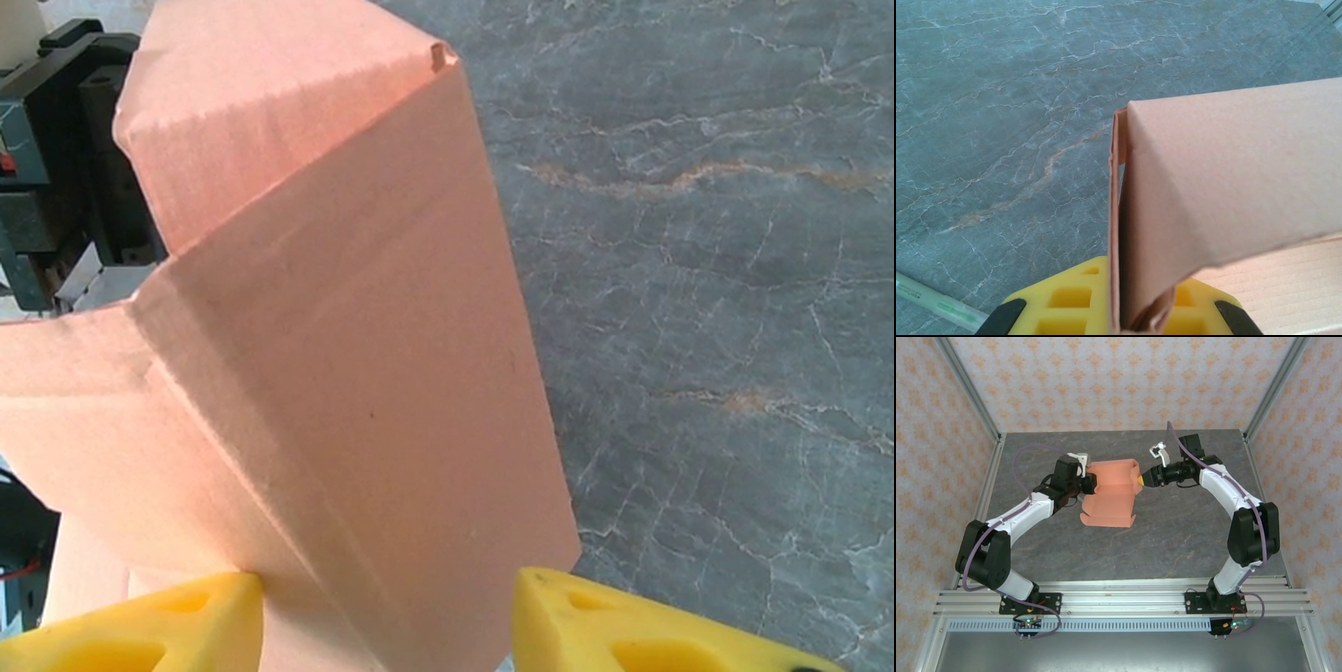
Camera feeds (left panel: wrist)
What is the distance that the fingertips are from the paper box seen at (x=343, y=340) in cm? ~4.0 cm
